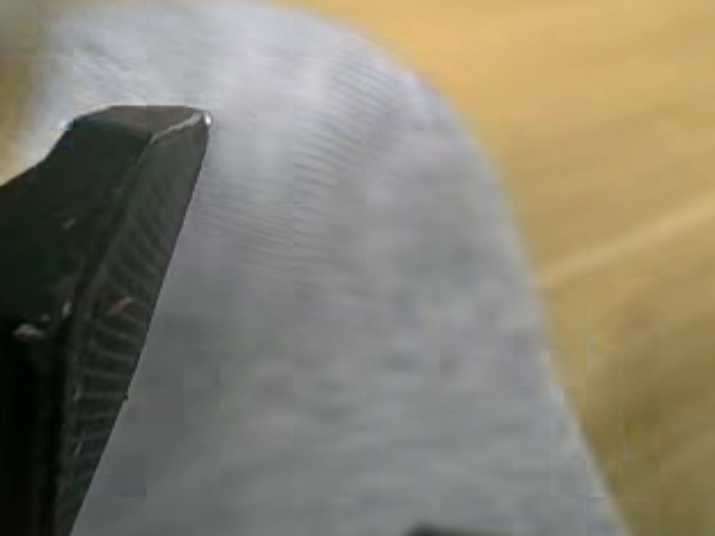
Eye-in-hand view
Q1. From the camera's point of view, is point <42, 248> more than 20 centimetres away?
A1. nope

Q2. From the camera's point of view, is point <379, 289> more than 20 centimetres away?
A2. nope

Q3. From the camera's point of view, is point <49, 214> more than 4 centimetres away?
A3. yep

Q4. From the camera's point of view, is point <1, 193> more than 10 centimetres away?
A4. nope

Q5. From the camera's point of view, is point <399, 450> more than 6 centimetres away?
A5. yep

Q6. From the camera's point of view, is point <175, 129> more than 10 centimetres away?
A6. nope

